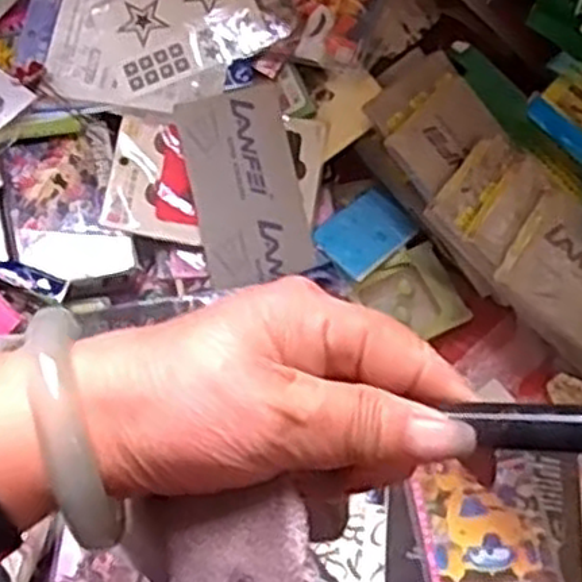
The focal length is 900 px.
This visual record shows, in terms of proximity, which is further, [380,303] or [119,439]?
[380,303]

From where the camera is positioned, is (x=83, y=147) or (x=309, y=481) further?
(x=83, y=147)

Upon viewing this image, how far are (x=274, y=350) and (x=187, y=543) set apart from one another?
67mm

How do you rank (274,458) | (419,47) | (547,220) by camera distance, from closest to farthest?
1. (274,458)
2. (547,220)
3. (419,47)

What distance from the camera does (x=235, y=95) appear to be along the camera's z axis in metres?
0.76

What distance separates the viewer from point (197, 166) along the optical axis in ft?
2.42

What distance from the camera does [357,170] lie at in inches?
31.88

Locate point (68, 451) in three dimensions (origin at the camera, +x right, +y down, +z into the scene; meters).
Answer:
(-0.064, 0.046, 0.258)

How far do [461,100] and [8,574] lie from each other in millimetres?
501

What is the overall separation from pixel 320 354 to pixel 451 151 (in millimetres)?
506

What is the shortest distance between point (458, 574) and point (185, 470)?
489 mm

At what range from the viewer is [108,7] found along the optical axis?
784 mm

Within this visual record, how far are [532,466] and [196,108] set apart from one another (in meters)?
0.40

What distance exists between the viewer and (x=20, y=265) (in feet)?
2.37

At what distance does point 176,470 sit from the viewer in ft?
0.84

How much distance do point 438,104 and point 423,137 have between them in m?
0.03

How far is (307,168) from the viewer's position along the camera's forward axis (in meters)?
0.78

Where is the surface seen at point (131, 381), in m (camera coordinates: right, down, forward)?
(-0.046, 0.026, 0.258)

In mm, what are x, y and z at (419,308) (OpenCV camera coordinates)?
(110, 14, 791)

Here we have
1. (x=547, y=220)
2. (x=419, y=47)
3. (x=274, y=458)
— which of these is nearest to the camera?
(x=274, y=458)

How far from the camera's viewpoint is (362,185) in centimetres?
82.0

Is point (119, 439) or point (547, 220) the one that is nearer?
point (119, 439)

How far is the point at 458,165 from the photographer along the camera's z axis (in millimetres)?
740
